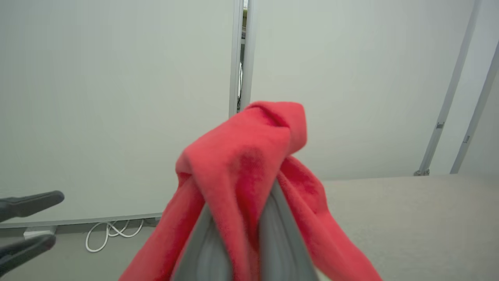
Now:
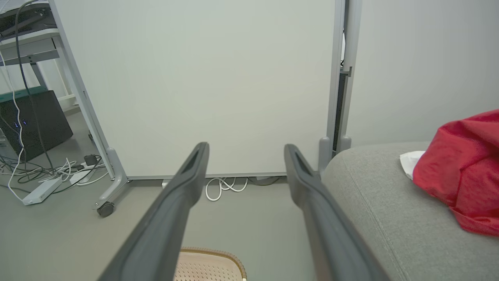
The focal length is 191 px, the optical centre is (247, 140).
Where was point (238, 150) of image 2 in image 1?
[131, 189]
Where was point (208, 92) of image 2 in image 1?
[93, 123]
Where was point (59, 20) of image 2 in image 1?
out of view
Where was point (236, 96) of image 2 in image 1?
[129, 130]
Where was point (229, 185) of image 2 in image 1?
[119, 230]
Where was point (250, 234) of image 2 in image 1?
out of view
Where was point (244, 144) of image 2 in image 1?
[137, 182]
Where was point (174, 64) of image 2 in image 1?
[48, 87]
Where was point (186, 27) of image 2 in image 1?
[68, 49]
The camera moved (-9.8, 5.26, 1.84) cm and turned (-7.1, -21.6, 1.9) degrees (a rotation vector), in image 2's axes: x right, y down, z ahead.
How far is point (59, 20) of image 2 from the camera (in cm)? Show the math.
In image 1: out of view, so can't triangulate
Depth by eye ≈ 64.7 cm
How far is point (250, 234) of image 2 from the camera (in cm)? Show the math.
In image 1: out of view, so can't triangulate
Depth by eye ≈ 66.9 cm
